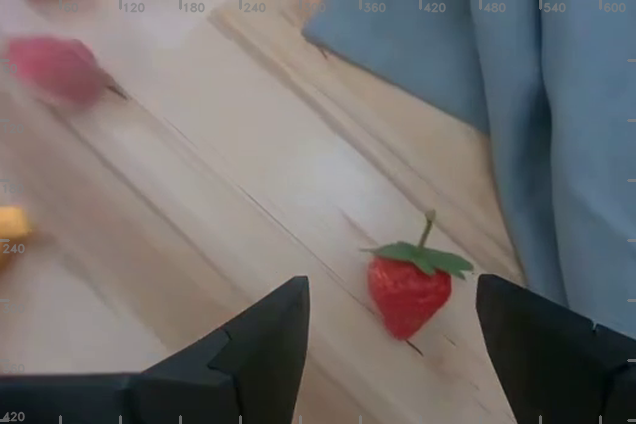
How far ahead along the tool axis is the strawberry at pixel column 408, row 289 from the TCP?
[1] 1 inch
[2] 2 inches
[1]
